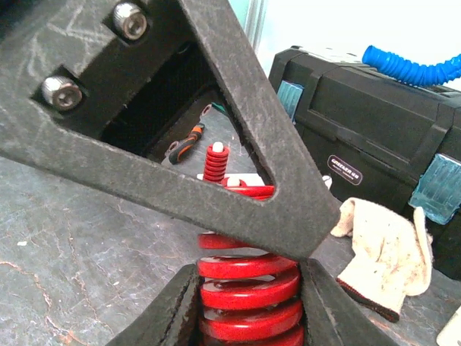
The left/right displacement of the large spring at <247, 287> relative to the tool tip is 0.1 cm right.
